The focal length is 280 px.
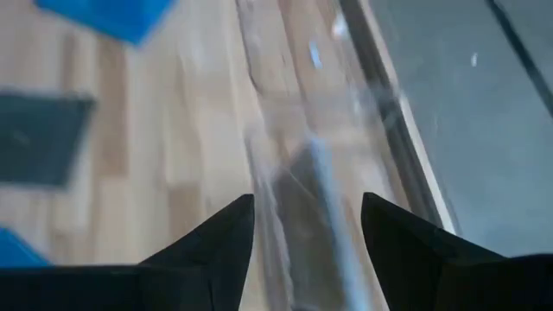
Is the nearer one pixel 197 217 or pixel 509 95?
pixel 197 217

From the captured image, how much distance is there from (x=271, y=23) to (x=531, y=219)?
1500mm

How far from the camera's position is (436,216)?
0.997 feet

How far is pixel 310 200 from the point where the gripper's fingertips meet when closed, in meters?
0.214

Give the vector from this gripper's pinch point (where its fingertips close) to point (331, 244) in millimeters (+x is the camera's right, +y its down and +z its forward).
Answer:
(45, 76, 194)

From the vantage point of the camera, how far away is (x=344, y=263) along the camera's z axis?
0.973 ft

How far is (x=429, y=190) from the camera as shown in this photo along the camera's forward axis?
1.021ft

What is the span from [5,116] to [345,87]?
429 millimetres

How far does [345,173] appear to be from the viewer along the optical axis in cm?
33.3

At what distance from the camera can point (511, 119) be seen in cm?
142.2

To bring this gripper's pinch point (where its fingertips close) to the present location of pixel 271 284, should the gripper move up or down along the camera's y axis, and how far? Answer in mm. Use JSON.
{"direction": "down", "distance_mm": 114}

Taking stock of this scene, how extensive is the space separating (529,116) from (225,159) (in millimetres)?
1757

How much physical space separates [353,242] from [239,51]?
29.0 centimetres

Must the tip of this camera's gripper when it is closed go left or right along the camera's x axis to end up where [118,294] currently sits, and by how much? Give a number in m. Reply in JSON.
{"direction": "left", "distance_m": 0.031}

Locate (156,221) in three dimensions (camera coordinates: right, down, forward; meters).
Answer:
(-0.136, 0.071, 0.306)

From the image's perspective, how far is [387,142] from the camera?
348 mm

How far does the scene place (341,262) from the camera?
0.974ft

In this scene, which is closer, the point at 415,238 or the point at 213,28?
the point at 415,238

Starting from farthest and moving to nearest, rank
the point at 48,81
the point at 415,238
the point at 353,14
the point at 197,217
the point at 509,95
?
the point at 509,95 → the point at 353,14 → the point at 48,81 → the point at 197,217 → the point at 415,238

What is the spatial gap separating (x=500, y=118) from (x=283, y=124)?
61.57 inches

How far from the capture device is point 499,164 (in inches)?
52.63

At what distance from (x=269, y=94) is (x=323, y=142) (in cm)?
9.5

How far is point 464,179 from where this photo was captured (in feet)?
4.282

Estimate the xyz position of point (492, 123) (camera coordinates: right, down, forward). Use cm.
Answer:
(108.0, -16.8, 141.2)

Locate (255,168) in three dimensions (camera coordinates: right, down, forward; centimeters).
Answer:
(-3.0, 1.4, 33.1)

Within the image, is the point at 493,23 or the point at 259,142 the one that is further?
the point at 493,23

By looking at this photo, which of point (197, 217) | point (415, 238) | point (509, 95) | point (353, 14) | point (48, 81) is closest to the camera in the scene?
point (415, 238)
